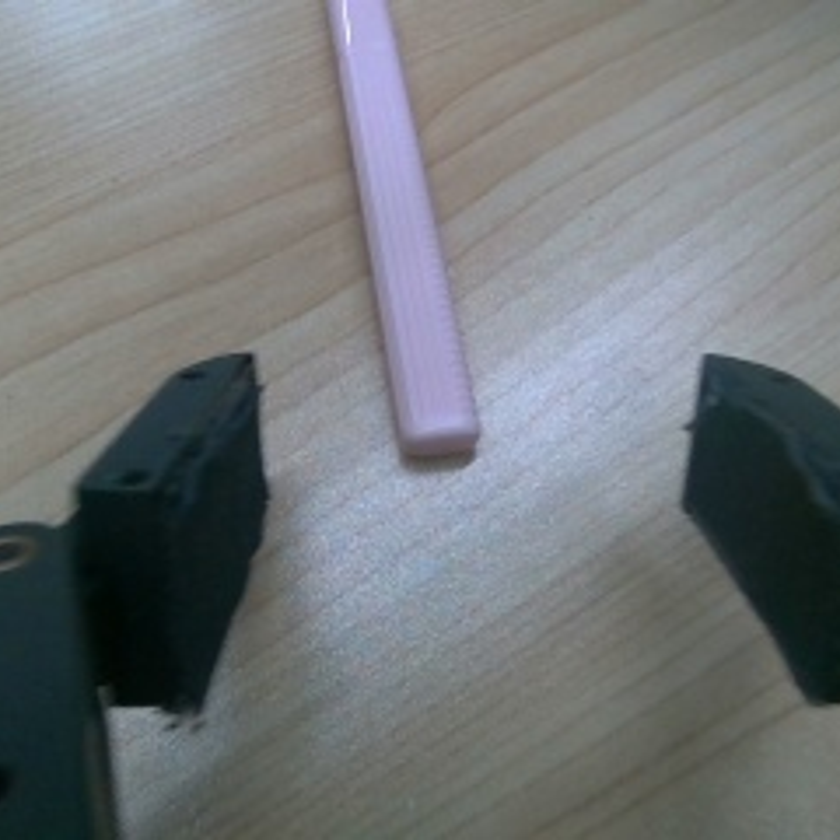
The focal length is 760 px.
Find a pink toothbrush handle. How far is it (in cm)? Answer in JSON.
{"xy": [439, 425], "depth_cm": 11.6}
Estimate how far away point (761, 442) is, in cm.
8.2
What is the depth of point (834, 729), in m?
0.105
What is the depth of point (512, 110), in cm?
15.4
